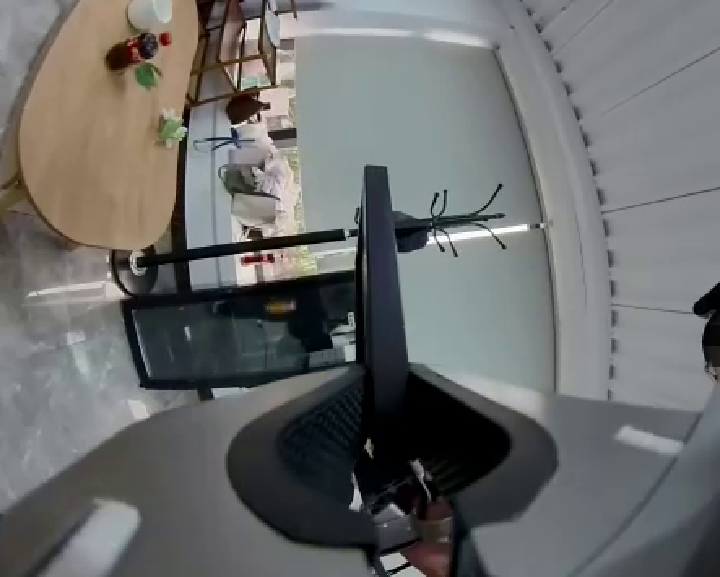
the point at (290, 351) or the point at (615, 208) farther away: The point at (615, 208)
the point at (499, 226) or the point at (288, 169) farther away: The point at (499, 226)
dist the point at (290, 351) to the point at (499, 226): 130.6cm
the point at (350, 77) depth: 110.0cm
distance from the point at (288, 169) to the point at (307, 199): 17.4cm
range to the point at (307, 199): 117.7cm
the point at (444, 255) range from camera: 124.5cm
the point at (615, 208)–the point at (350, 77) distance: 178.8cm
